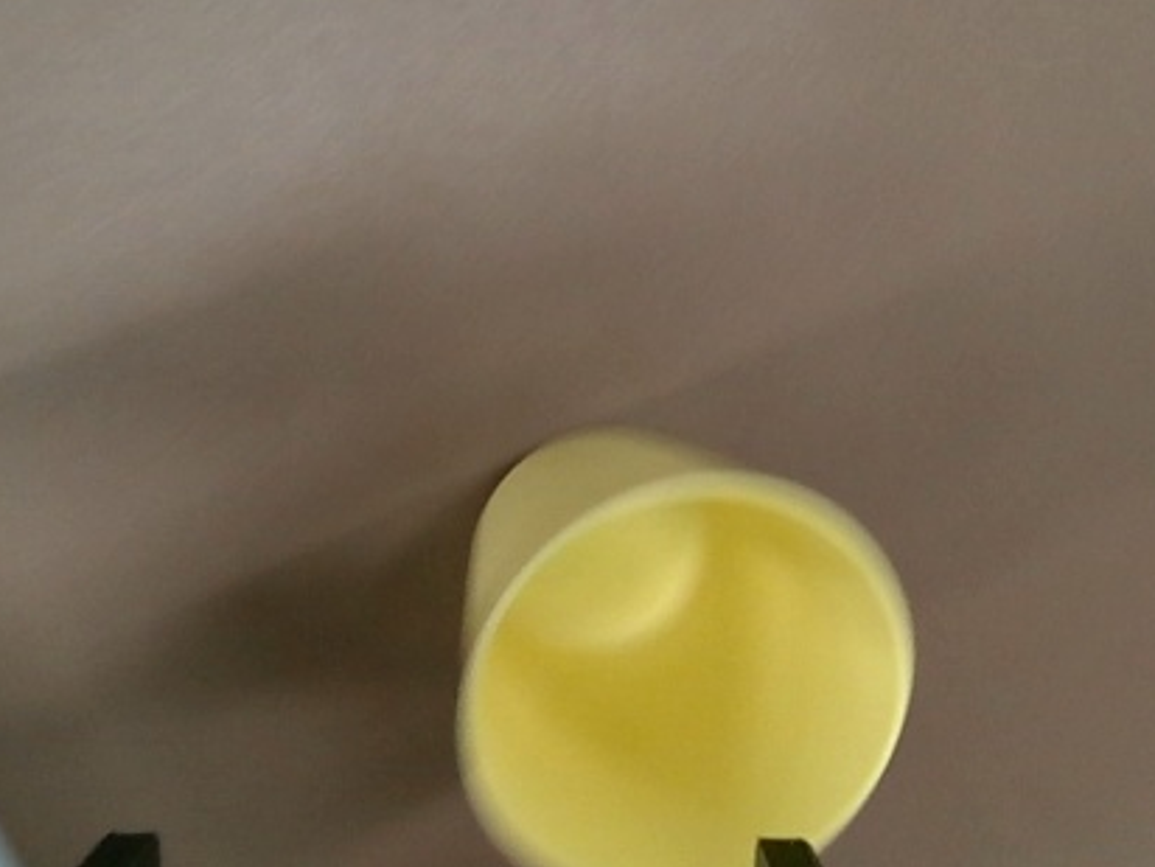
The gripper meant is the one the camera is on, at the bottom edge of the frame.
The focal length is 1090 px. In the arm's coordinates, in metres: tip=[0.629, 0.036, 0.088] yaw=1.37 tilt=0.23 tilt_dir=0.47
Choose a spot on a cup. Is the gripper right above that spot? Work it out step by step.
Cup: at (685, 669)
Where the gripper would land: (427, 613)
Offset right in the picture ≈ 0.057 m
Offset up in the picture ≈ -0.010 m
Picture right, in the arm's axes = (cos(yaw), sin(yaw)) = (cos(1.37), sin(1.37)) = (0.199, 0.980)
Picture up, in the arm's axes = (-sin(yaw), cos(yaw)) = (-0.980, 0.199)
Move = offset right * picture right + offset up * picture up = 0.057 * (0.199, 0.980) + (-0.010) * (-0.980, 0.199) = (0.021, 0.054) m
Target = tip + move = (0.629, 0.036) + (0.021, 0.054) = (0.650, 0.090) m
Length of the move = sqrt(0.021^2 + 0.054^2) = 0.058 m
Lined up (within 0.02 m)? 0.058 >= 0.02, so no
